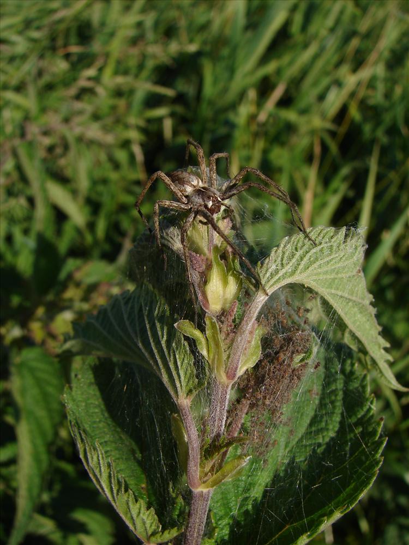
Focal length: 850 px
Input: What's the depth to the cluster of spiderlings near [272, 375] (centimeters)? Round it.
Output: Approximately 14 cm.
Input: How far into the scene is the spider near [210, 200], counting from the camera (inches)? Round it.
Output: I'd say 5 in.
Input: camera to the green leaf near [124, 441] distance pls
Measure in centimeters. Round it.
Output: That's 16 cm.
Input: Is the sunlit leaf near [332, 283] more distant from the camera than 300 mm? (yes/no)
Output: No.
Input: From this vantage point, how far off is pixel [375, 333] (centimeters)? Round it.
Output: That's 15 cm.
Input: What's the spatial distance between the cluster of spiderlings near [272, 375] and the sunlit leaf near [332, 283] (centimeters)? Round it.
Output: About 2 cm.
